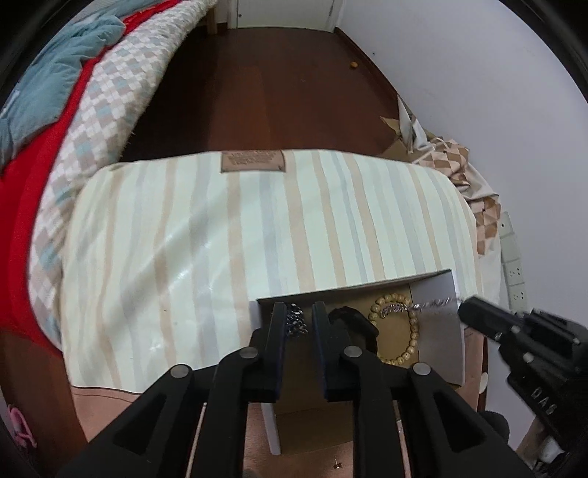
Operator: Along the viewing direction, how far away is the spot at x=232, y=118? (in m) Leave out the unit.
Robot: 0.827
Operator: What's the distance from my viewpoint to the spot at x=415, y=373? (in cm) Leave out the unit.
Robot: 6.3
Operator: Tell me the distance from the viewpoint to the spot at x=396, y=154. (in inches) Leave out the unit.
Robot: 26.4
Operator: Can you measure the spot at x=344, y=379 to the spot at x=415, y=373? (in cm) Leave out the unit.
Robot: 2.6
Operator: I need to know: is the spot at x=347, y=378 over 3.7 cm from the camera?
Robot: Yes.
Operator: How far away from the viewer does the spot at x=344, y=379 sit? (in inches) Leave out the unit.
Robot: 2.7
